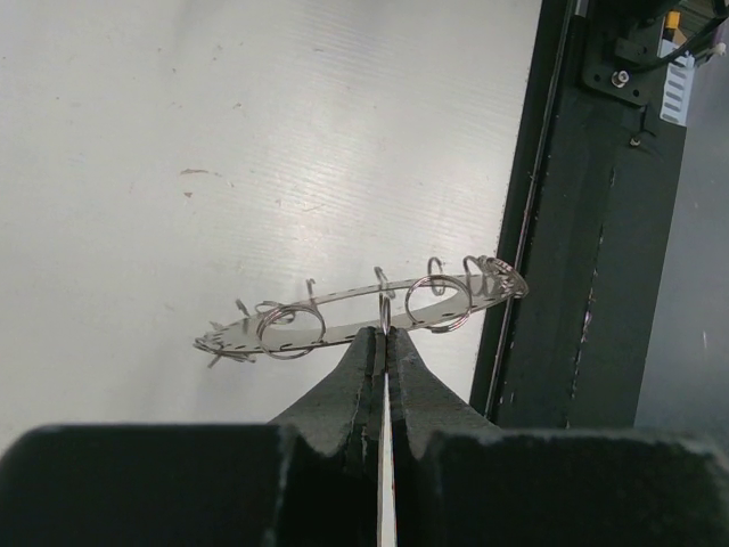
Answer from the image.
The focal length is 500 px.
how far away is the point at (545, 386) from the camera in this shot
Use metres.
about 0.397 m

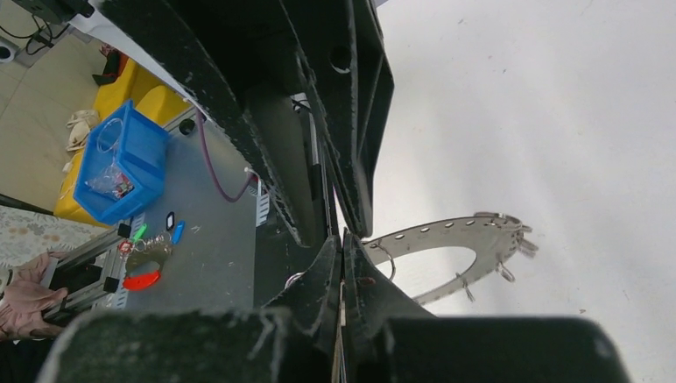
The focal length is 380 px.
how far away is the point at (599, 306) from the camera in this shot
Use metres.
about 0.318 m

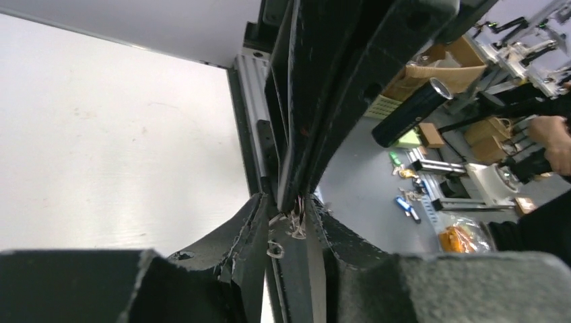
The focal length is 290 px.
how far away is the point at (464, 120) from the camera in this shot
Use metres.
about 3.431 m

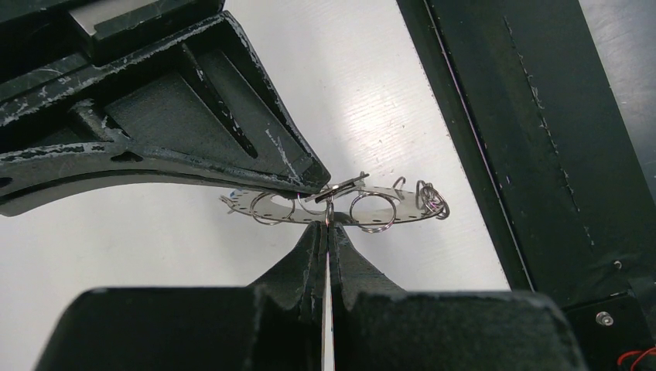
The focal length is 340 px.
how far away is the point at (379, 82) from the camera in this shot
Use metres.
about 0.365 m

